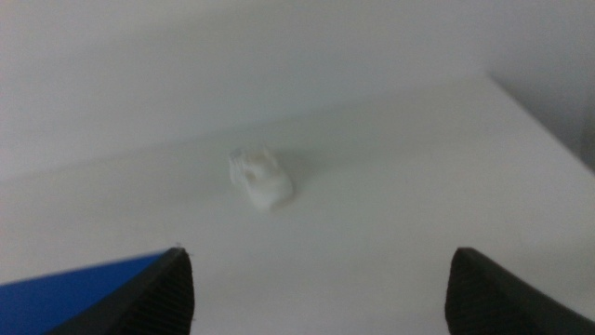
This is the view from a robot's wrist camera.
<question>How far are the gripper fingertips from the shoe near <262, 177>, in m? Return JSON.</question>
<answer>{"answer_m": 0.341}</answer>
